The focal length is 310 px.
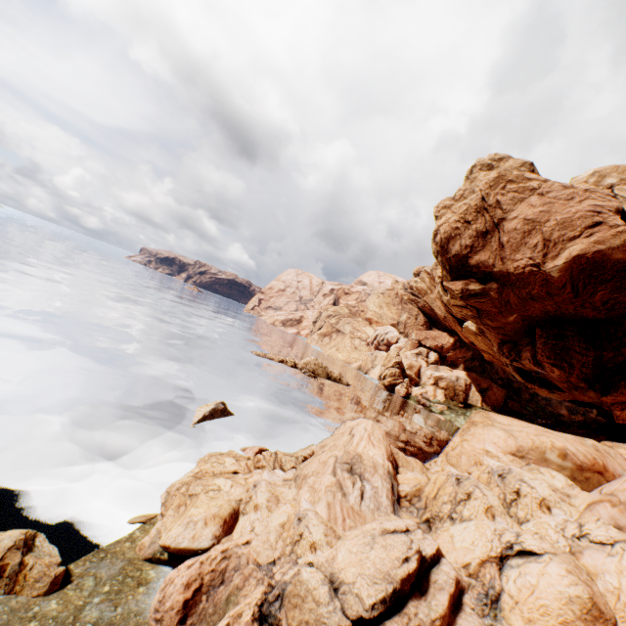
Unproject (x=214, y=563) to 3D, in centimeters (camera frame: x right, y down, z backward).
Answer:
(-240, 612, -763)

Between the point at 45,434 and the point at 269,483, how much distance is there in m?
10.8

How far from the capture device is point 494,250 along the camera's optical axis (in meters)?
34.6

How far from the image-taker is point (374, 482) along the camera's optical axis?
29.9 ft

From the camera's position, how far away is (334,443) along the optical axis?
10.5 metres

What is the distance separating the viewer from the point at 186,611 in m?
7.14

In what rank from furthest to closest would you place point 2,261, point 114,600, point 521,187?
1. point 2,261
2. point 521,187
3. point 114,600

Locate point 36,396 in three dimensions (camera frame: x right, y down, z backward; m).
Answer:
(-14.14, 4.28, -16.02)

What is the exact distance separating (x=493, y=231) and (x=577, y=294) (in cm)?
1030

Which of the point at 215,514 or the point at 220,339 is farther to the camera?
the point at 220,339

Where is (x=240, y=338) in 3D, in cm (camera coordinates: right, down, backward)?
(-1358, 483, -5831)

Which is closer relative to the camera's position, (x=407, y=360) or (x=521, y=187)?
(x=521, y=187)

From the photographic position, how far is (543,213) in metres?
31.5

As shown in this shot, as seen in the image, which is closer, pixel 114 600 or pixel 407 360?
pixel 114 600

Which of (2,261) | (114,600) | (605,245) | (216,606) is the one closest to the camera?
(216,606)

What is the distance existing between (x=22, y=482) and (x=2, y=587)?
4.21m

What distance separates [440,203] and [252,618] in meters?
47.0

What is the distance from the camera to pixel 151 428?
17.1 metres

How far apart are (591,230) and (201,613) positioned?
125 feet

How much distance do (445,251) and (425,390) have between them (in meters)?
33.9

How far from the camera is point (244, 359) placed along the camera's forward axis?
42625 millimetres

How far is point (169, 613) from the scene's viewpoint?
7086mm

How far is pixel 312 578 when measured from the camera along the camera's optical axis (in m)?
6.33
